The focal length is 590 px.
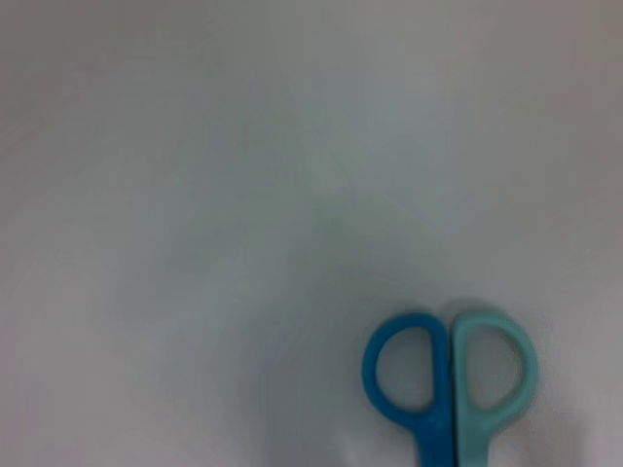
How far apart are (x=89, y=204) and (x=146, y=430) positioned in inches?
2.82

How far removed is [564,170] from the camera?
0.182 metres

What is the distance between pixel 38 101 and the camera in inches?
7.21

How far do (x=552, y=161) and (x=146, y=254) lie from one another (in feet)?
0.420

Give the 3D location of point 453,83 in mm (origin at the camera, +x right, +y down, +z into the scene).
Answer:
(42, -47, 182)

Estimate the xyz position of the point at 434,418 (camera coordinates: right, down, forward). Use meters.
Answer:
(0.035, 0.055, 0.176)

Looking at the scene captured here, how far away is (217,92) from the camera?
0.600 ft

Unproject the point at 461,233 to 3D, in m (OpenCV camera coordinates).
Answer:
(0.044, -0.001, 0.182)

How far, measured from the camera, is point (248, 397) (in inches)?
7.16

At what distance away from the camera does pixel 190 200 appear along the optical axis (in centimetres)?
18.3

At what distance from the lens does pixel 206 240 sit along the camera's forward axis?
0.599 ft

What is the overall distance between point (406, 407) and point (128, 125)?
0.122 metres

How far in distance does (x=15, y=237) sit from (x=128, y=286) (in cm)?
3.8

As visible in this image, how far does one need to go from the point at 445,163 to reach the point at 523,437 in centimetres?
8.7

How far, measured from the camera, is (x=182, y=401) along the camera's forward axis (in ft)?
0.597

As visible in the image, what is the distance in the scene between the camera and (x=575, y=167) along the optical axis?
18.2cm

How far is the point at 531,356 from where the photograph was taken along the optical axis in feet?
0.585
